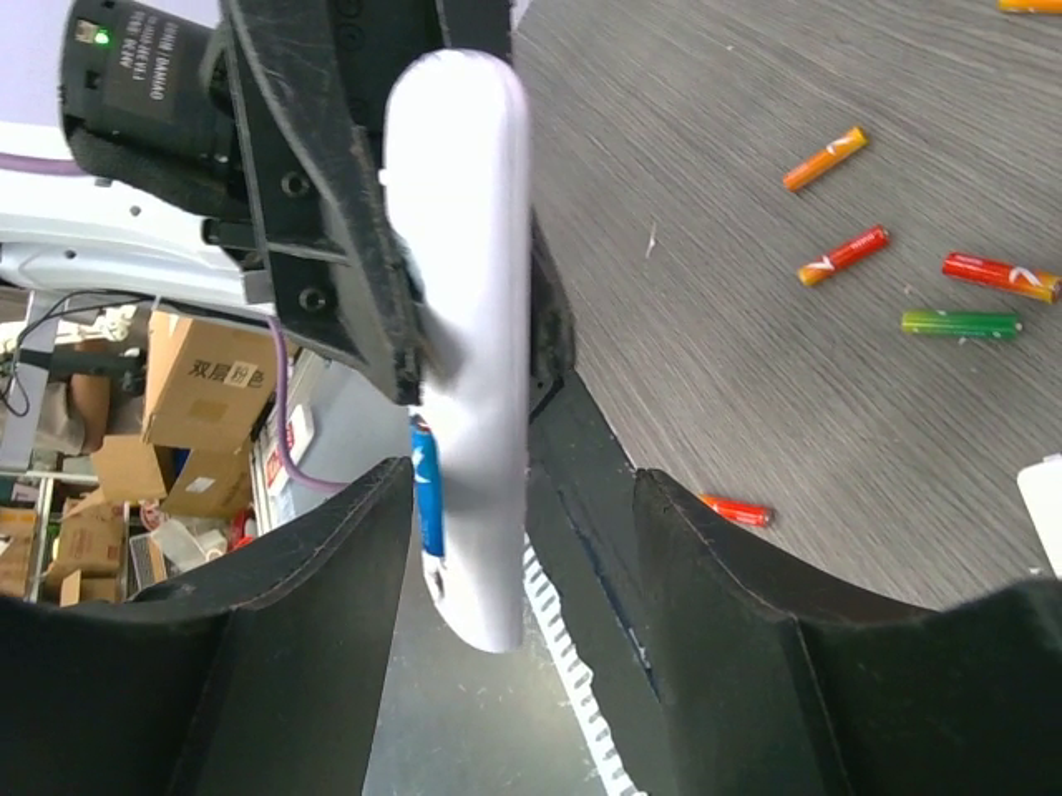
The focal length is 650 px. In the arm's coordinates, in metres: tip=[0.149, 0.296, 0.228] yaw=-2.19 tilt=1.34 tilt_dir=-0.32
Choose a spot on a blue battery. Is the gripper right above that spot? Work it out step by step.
Blue battery: at (425, 451)
Going straight down, the gripper lands at: (521, 475)
Gap right in the picture ≈ -0.007 m
Gap up in the picture ≈ 0.003 m
Picture right, in the arm's axes = (cos(yaw), sin(yaw)) = (cos(-2.19), sin(-2.19)) = (-0.580, -0.814)
Picture up, in the arm's axes = (-sin(yaw), cos(yaw)) = (0.814, -0.580)
Move = gap right * picture right + gap up * picture up = -0.007 * (-0.580, -0.814) + 0.003 * (0.814, -0.580) = (0.007, 0.004) m
New position = tip + move = (0.149, 0.296) + (0.007, 0.004) = (0.156, 0.300) m
Distance to move = sqrt(0.007^2 + 0.004^2) = 0.008 m
Lined up (within 0.02 m)? 0.008 < 0.02, so yes
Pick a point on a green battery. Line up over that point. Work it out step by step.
Green battery: at (920, 322)
Going straight down, the gripper lands at: (521, 475)
Gap right in the picture ≈ 0.027 m
Gap up in the picture ≈ 0.089 m
Picture right, in the arm's axes = (cos(yaw), sin(yaw)) = (cos(-2.19), sin(-2.19)) = (-0.580, -0.814)
Picture up, in the arm's axes = (-sin(yaw), cos(yaw)) = (0.814, -0.580)
Move = gap right * picture right + gap up * picture up = 0.027 * (-0.580, -0.814) + 0.089 * (0.814, -0.580) = (0.057, -0.074) m
New position = tip + move = (0.149, 0.296) + (0.057, -0.074) = (0.206, 0.222) m
Distance to move = sqrt(0.057^2 + (-0.074)^2) = 0.093 m
Lined up already (within 0.02 m)? 0.093 >= 0.02, so no
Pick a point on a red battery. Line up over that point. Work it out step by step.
Red battery: at (872, 241)
Going straight down, the gripper lands at: (521, 475)
Gap right in the picture ≈ 0.015 m
Gap up in the picture ≈ 0.134 m
Picture right, in the arm's axes = (cos(yaw), sin(yaw)) = (cos(-2.19), sin(-2.19)) = (-0.580, -0.814)
Picture up, in the arm's axes = (-sin(yaw), cos(yaw)) = (0.814, -0.580)
Move = gap right * picture right + gap up * picture up = 0.015 * (-0.580, -0.814) + 0.134 * (0.814, -0.580) = (0.100, -0.090) m
New position = tip + move = (0.149, 0.296) + (0.100, -0.090) = (0.249, 0.206) m
Distance to move = sqrt(0.100^2 + (-0.090)^2) = 0.135 m
Lined up already (within 0.02 m)? 0.135 >= 0.02, so no
